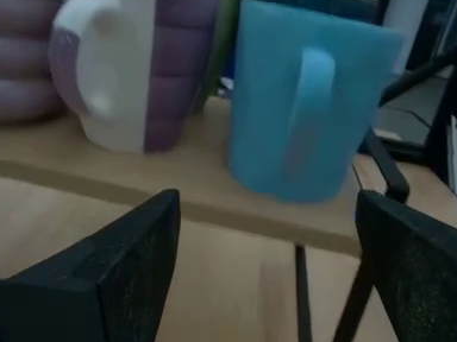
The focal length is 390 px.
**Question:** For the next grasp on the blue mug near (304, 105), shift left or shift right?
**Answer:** right

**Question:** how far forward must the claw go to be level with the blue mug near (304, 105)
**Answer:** 2.4 inches

